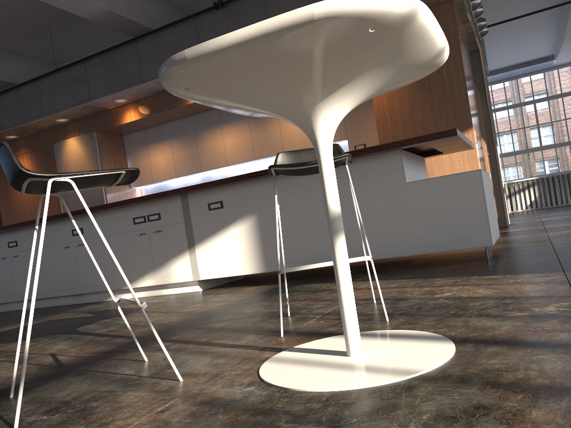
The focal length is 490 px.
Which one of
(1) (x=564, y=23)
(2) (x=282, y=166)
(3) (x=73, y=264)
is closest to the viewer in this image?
(2) (x=282, y=166)

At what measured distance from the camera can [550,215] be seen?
8631 mm

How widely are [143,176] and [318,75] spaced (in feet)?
24.0

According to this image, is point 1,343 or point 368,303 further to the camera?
point 1,343

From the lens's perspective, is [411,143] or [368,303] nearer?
[368,303]

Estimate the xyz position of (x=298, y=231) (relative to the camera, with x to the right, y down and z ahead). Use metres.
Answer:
(-0.07, 0.06, 4.10)

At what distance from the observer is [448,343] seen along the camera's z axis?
5.11 ft

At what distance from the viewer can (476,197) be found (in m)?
3.51

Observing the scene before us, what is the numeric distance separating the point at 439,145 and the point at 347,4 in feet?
9.32

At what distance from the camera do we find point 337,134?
265 inches

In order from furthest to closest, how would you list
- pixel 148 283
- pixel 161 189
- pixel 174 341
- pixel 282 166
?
pixel 161 189, pixel 148 283, pixel 174 341, pixel 282 166

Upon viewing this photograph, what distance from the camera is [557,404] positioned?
1.00 meters

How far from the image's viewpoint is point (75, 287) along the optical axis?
521 cm

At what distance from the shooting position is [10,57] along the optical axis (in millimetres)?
7987

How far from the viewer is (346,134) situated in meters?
6.67

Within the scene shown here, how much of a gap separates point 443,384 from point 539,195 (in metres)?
13.6

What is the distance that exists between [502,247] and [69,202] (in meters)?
6.71

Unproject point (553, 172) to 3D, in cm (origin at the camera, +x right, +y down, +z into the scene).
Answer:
(673, -143, 1345)

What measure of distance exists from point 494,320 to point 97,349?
1830mm

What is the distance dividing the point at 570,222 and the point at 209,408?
6.18 m

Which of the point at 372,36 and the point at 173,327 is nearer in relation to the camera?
the point at 372,36

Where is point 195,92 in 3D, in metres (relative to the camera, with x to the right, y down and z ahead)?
(-0.33, -0.39, 1.47)

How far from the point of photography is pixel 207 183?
4.30 meters
